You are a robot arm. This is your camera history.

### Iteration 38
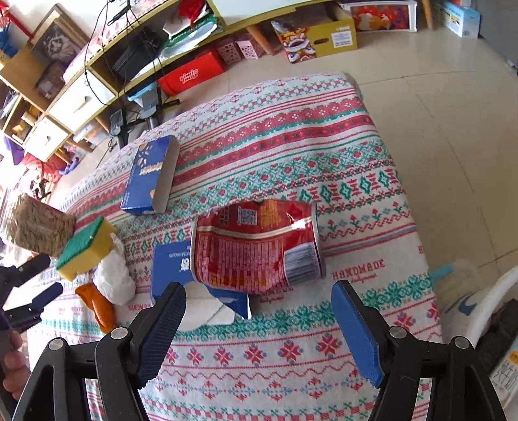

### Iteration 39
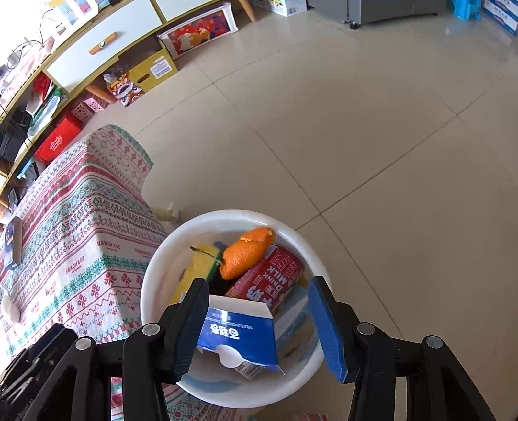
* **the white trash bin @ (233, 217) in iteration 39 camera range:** 22.7 centimetres.
